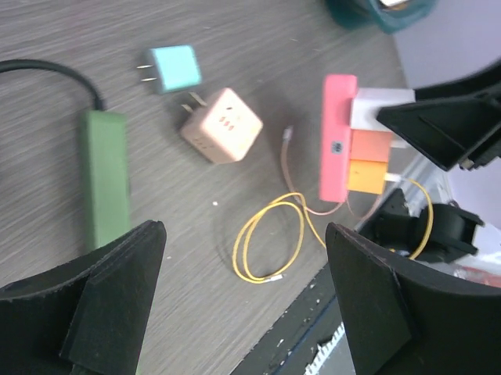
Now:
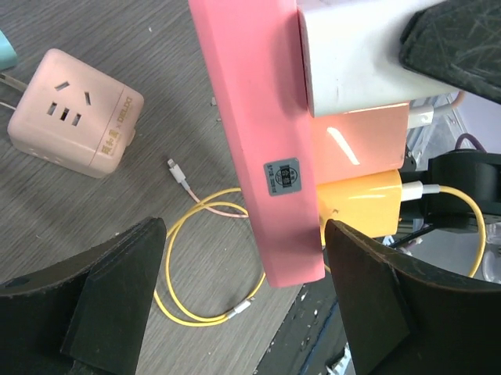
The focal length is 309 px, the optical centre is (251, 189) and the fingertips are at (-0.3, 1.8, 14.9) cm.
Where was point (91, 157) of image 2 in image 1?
[232, 150]
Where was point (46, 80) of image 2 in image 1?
[222, 103]
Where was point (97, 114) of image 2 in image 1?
[241, 128]
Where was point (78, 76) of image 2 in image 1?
[236, 105]
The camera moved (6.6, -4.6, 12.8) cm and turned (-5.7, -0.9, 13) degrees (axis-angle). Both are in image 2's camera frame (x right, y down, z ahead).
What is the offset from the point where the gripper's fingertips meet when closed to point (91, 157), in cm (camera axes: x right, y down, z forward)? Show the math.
Match in image 1: (232, 150)
Lens distortion: small
Corrected for the turn = (232, 150) rotated by (5.7, 0.9, -13) degrees = (225, 123)
Parallax in x = 225 - 91 = 134 px
Pixels from centre = 225 - 251 = -26 px
Depth = (focal length · move right - pixels from centre · move ahead) / parallax = (309 · 6.6 - (-26) · 12.8) / 134 = (2039.4 - (-332.8)) / 134 = 2372.2 / 134 = 17.7 cm
Right of the camera = (x - centre x) · depth / focal length = (91 - 251) · 17.7 / 309 = -9.2 cm
Down from the camera = (y - centre y) · depth / focal length = (157 - 189) · 17.7 / 309 = -1.8 cm
Offset = (right, down, depth) - fingertips = (-9.2, -1.8, 17.7) - (-0.3, 1.8, 14.9) = (-8.9, -3.6, 2.8) cm
Between the fingers? no
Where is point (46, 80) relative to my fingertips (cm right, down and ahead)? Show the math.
Match in image 1: (222, 103)
Lens distortion: small
Corrected for the turn = (222, 103) rotated by (5.7, 0.9, -13) degrees = (203, 78)
Parallax in x = 203 - 46 = 157 px
Pixels from centre = 203 - 251 = -48 px
Depth = (focal length · move right - pixels from centre · move ahead) / parallax = (309 · 6.6 - (-48) · 12.8) / 157 = (2039.4 - (-614.4)) / 157 = 2653.8 / 157 = 16.9 cm
Right of the camera ≈ -11.4 cm
Down from the camera ≈ -6.1 cm
Offset = (right, down, depth) - fingertips = (-11.4, -6.1, 16.9) - (-0.3, 1.8, 14.9) = (-11.1, -7.9, 2.0) cm
Between the fingers? no
